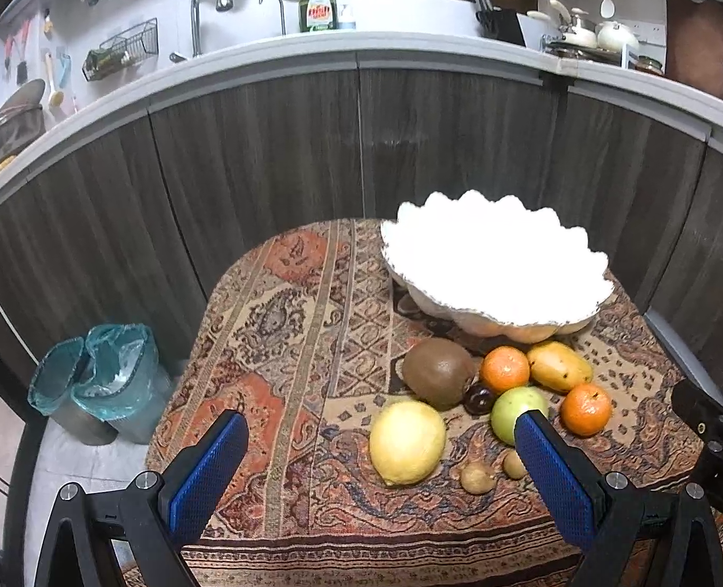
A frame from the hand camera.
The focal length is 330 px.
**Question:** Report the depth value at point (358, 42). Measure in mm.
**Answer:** About 434 mm

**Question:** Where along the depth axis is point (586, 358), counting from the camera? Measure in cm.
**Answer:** About 28.7 cm

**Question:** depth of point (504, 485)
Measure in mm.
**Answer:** About 199 mm

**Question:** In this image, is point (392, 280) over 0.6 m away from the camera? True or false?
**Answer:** False

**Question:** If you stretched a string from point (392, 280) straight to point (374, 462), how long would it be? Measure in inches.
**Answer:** About 9.9 in

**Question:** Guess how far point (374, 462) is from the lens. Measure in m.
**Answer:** About 0.201 m

